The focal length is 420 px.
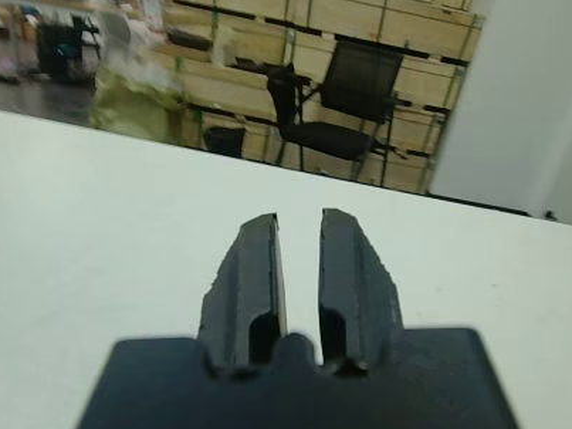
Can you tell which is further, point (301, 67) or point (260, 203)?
point (301, 67)

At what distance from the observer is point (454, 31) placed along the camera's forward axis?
7.733 feet

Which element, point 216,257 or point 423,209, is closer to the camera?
point 216,257

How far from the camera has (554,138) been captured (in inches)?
88.95

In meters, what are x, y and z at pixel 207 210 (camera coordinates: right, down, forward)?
(-0.089, -0.004, 0.486)

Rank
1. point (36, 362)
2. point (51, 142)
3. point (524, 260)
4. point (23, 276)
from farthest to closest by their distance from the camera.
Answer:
point (51, 142)
point (524, 260)
point (23, 276)
point (36, 362)

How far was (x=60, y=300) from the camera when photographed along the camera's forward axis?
30.2cm

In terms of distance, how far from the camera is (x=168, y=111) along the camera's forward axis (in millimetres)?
2339

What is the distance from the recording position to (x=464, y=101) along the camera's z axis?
233.0 cm

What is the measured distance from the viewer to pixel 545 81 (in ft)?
7.186

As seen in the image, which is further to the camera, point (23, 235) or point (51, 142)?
point (51, 142)

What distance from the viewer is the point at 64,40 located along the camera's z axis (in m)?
3.780

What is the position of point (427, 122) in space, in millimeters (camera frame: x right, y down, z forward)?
(852, -548, 2523)

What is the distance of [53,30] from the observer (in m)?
3.737

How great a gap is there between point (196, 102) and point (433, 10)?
1.442 meters

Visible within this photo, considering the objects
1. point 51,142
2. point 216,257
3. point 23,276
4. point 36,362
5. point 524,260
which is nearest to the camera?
point 36,362

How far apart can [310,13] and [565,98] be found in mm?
1490

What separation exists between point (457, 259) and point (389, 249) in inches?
3.18

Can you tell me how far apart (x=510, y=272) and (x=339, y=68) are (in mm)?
2052

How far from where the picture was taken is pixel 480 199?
2.472 metres

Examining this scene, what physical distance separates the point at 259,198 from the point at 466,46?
227.3 centimetres

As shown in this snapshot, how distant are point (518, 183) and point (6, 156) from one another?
2503mm

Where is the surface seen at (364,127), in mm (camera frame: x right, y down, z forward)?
(459, -510, 2482)
